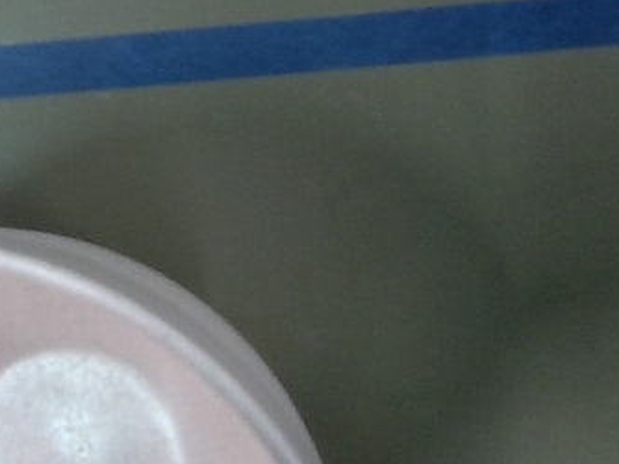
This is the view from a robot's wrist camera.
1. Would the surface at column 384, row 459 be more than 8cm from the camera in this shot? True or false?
true
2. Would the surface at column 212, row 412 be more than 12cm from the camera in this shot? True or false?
true
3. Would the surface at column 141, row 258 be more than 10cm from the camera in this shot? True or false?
true
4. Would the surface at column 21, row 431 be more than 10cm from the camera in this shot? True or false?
true
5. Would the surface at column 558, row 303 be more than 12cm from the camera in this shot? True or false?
true
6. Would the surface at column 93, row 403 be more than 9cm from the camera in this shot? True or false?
true
